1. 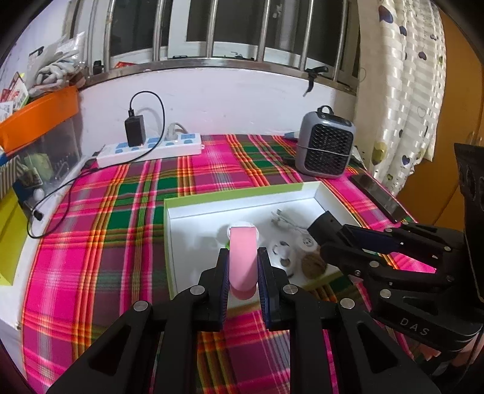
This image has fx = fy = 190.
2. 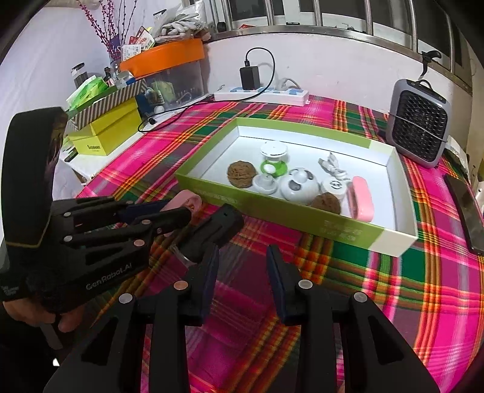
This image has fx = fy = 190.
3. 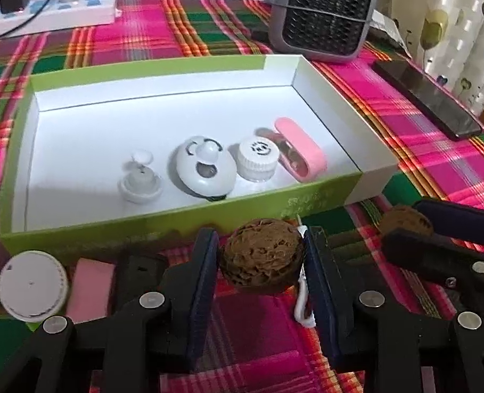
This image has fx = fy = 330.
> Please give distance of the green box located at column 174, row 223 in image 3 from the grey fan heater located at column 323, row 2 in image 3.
293 mm
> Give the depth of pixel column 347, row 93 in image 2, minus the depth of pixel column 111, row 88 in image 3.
148 mm
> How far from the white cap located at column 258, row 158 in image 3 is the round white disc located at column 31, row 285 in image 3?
151 mm
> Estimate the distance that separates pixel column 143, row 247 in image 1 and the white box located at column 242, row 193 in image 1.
149 mm
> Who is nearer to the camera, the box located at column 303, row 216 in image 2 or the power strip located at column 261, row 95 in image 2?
the box
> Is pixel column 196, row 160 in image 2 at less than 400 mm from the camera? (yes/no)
yes
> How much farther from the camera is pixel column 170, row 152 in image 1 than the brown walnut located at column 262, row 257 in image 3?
264 mm
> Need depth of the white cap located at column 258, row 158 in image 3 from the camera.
208 mm
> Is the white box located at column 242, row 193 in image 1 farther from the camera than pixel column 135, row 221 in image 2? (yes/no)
yes
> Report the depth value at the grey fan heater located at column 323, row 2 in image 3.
304 mm
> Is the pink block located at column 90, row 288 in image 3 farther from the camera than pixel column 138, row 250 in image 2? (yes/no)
yes
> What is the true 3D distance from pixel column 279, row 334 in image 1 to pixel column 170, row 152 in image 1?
381 mm
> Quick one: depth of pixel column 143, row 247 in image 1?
205 mm
